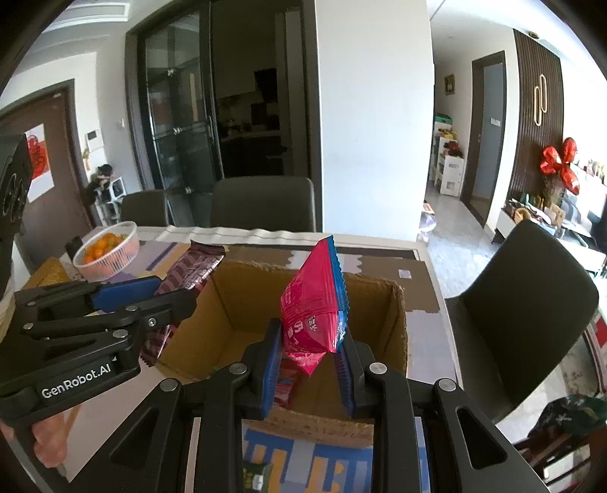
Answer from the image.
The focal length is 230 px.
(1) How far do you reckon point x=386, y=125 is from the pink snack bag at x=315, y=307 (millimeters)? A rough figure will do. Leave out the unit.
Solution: 1232
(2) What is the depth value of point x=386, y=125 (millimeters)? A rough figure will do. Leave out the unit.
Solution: 1011
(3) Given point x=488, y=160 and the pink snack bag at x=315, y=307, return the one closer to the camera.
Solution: pink snack bag at x=315, y=307
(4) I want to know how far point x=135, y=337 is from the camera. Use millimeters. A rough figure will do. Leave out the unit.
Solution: 70
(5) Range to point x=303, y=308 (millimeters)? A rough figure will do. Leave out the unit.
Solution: 104
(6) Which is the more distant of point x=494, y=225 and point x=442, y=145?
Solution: point x=442, y=145
